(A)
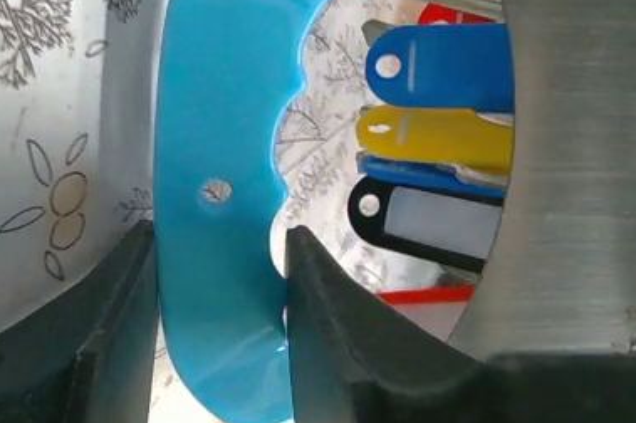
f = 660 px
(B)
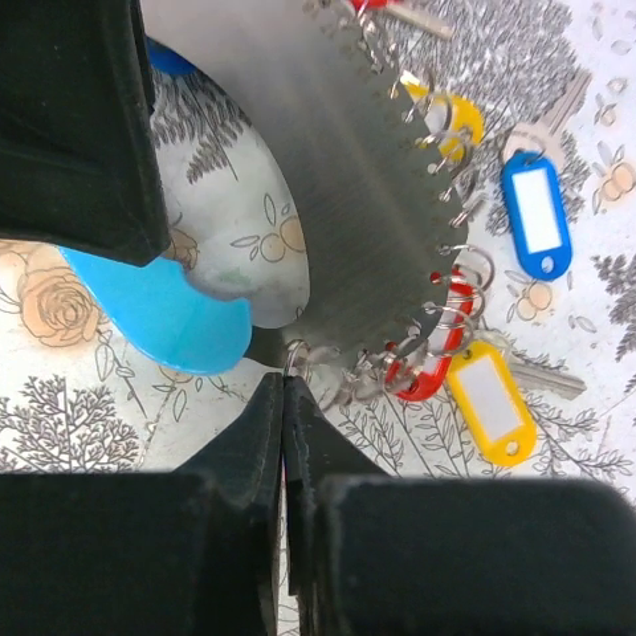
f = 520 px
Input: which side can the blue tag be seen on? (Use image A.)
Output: right
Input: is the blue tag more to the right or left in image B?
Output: right
